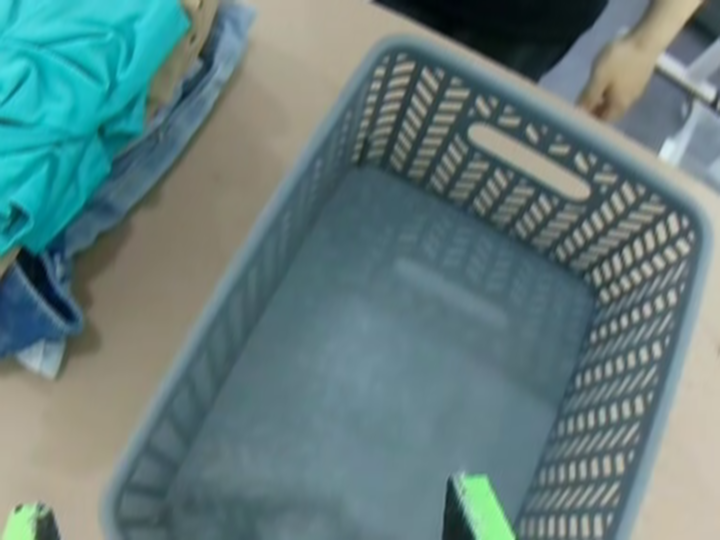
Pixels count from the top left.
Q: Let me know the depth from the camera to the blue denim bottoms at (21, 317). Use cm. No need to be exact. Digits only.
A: 32
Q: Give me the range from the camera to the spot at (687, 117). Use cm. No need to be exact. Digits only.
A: 177
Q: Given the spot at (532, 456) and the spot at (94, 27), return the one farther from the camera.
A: spot at (532, 456)
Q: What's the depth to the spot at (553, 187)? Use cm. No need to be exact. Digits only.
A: 41
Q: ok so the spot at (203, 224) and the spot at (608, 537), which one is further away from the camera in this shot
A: spot at (203, 224)
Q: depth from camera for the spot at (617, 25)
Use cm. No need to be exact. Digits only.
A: 186
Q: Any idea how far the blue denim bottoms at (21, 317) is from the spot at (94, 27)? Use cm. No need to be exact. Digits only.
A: 15
